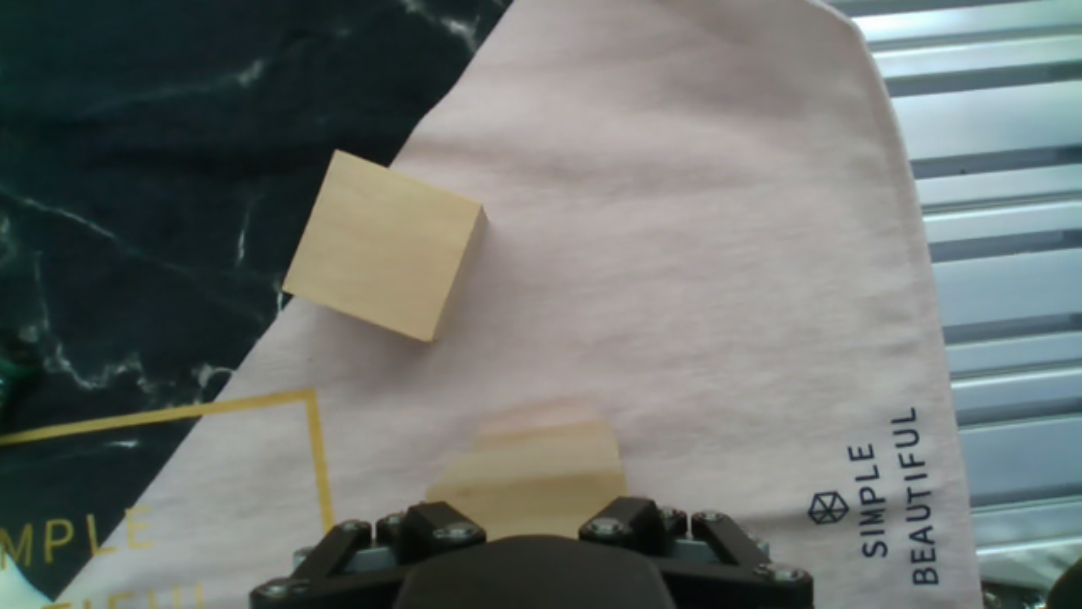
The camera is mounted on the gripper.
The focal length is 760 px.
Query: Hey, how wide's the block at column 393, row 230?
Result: ~0.062 m
